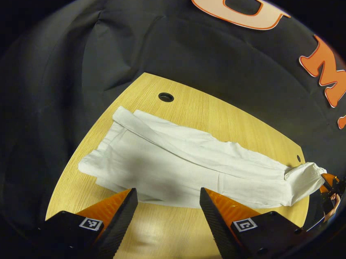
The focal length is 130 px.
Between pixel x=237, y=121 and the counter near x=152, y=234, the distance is 19.4 cm.
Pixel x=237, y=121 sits 18.6 cm from the camera.
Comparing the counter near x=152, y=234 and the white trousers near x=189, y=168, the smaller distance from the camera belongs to the counter.
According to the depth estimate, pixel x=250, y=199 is 9.6 cm from the camera.
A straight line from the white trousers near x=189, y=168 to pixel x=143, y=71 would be 18.4 cm long.
